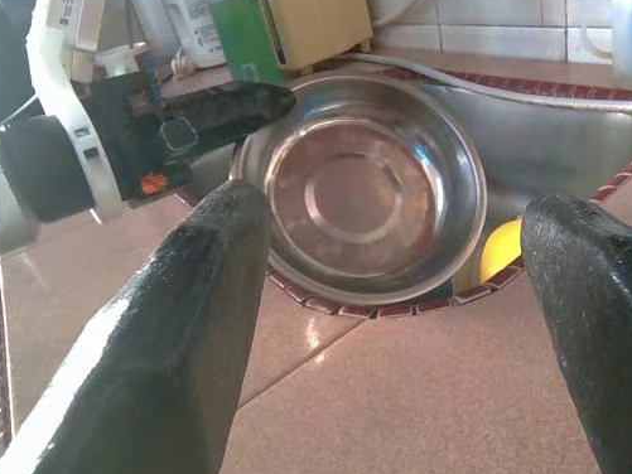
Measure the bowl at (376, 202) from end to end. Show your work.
Real span ≈ 13.2 cm
Opposite edges: (277, 122), (457, 268)
Apparent span = √((457 − 277)² + (268 − 122)²) = 232 px
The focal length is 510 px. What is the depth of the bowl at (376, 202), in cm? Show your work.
Depth = focal length × real span / apparent span = 510 × 13.2 / 232 = 29.0 cm
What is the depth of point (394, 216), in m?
0.31
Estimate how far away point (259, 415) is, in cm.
21.8
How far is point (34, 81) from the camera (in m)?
0.23
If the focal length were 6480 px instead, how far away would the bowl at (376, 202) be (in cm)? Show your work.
Depth = focal length × real span / apparent span = 6480 × 13.2 / 232 = 368.7 cm
